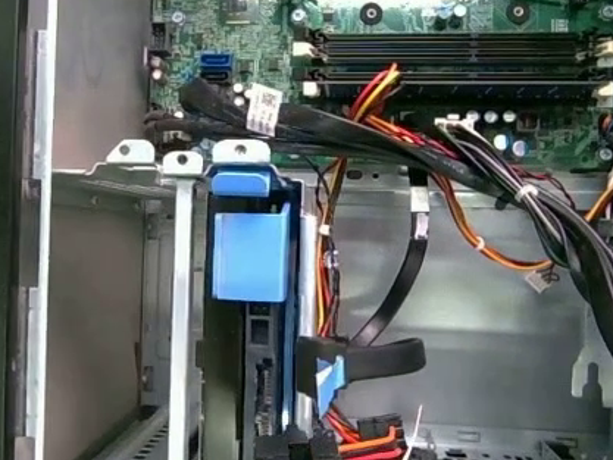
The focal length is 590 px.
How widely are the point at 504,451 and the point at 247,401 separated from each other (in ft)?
0.638

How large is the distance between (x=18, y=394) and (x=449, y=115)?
0.221 m

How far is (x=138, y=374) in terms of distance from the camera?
0.320 m

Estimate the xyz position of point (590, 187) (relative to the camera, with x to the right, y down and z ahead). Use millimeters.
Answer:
(146, -22, 312)

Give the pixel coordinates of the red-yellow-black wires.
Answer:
(374, 456)

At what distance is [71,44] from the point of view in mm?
228

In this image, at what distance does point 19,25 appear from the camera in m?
0.162

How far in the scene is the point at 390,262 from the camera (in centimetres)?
32.8

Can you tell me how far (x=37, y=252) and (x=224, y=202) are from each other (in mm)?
58

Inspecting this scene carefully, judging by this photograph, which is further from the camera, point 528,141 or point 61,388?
point 528,141

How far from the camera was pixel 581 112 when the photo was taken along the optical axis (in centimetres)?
30.7

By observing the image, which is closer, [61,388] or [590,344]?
[61,388]

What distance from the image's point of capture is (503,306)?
0.325 m

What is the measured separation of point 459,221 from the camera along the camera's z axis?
0.963 feet

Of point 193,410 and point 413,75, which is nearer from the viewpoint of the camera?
point 193,410

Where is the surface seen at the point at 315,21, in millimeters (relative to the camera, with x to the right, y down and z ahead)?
(4, -112, 313)

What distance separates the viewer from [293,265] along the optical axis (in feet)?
0.609
